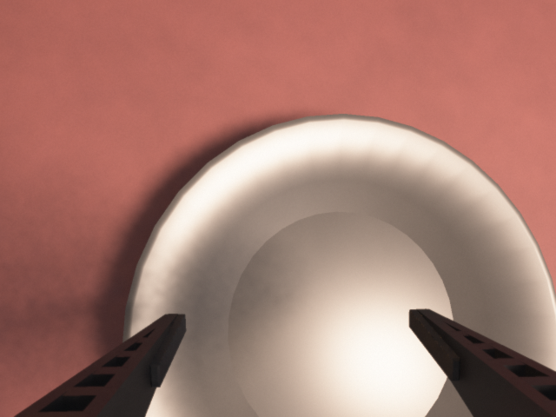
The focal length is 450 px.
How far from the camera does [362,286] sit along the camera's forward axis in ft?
0.691

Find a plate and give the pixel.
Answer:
[335, 274]

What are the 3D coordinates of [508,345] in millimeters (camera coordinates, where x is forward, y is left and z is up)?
(208, -107, -63)

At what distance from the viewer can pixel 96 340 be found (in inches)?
7.45

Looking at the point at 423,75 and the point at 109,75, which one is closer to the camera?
the point at 109,75

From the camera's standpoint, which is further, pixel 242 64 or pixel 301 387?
pixel 242 64

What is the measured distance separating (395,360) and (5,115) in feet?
0.678

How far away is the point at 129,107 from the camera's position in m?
0.209

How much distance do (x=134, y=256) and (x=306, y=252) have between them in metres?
0.077

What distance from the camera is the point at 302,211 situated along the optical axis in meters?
0.210

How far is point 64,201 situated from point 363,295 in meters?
0.141

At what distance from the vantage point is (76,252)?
0.194 m

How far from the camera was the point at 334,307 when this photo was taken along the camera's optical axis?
206 mm

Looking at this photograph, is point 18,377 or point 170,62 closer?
point 18,377

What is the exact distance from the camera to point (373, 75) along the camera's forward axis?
0.772 feet

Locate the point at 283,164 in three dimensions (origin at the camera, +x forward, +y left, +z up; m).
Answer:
(0.200, -0.003, 0.020)

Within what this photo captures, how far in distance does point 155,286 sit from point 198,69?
0.107 metres

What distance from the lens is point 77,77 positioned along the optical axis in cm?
20.7
